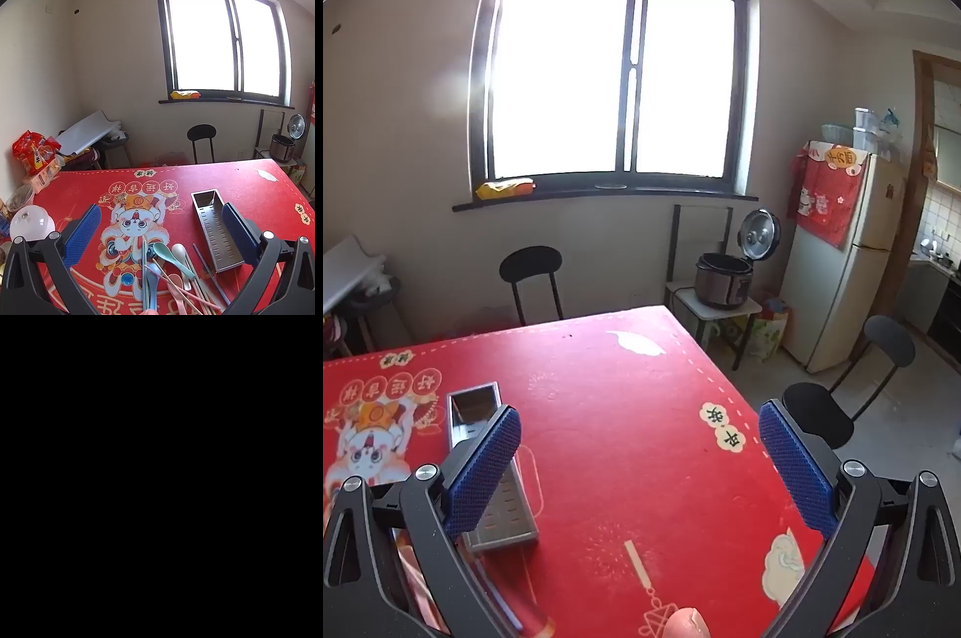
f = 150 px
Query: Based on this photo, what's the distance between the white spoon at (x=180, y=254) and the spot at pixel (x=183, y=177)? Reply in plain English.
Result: The estimated distance from the spot at pixel (x=183, y=177) to the white spoon at (x=180, y=254) is 35.2 cm.
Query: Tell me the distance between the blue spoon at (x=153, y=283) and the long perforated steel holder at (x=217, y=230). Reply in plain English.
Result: The actual distance between the blue spoon at (x=153, y=283) and the long perforated steel holder at (x=217, y=230) is close to 24.4 cm.
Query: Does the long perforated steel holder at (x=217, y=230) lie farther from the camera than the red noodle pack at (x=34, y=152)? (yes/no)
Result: no
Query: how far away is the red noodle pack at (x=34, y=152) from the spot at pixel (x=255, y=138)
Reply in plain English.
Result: The estimated distance from the red noodle pack at (x=34, y=152) to the spot at pixel (x=255, y=138) is 188.3 cm.
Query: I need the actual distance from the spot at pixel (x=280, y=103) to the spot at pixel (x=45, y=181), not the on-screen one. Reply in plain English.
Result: The vector from the spot at pixel (x=280, y=103) to the spot at pixel (x=45, y=181) has a length of 220.5 cm.
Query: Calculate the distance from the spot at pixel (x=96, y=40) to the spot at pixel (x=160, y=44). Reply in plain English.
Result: The spot at pixel (x=160, y=44) lies at a distance from the spot at pixel (x=96, y=40) of about 58.0 cm.
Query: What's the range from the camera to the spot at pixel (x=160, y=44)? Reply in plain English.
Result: The spot at pixel (x=160, y=44) is at a depth of 100.2 cm.
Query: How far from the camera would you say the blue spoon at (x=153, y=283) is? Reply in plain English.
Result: Seen from the camera, the blue spoon at (x=153, y=283) lies at a depth of 26.7 cm.
